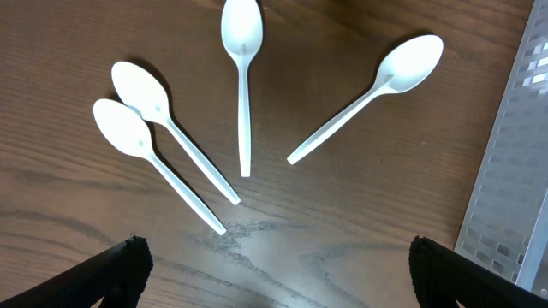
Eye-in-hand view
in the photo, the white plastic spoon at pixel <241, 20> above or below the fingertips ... Above
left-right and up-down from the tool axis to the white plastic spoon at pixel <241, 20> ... Left: 0.031 m, up: 0.071 m
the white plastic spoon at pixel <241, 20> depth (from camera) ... 0.247 m
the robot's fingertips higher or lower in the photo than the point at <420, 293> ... Higher
